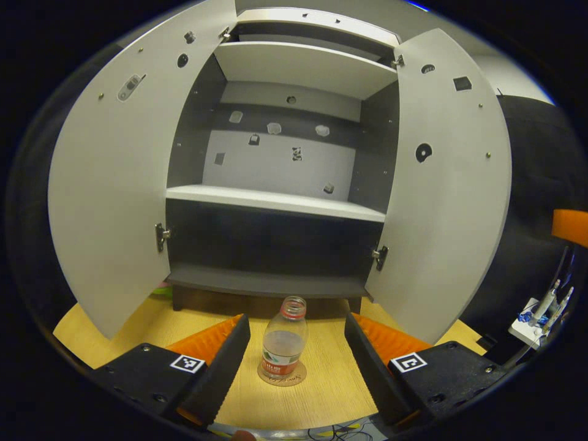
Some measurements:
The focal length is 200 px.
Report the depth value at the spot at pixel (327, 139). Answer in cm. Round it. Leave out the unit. 61
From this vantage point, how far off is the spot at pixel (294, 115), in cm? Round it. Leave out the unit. 57
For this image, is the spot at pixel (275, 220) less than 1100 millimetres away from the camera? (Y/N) Y
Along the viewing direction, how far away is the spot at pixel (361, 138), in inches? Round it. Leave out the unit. 23
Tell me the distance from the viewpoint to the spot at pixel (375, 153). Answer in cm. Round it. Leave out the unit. 49
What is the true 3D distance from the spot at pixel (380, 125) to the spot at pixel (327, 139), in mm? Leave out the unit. 202
